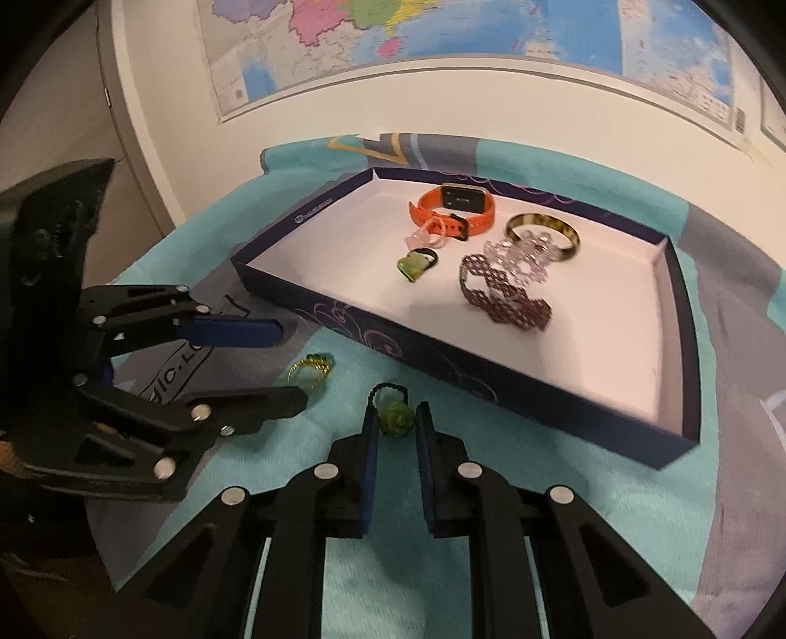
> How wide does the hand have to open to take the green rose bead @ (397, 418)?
16 mm
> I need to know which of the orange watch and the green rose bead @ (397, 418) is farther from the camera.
the orange watch
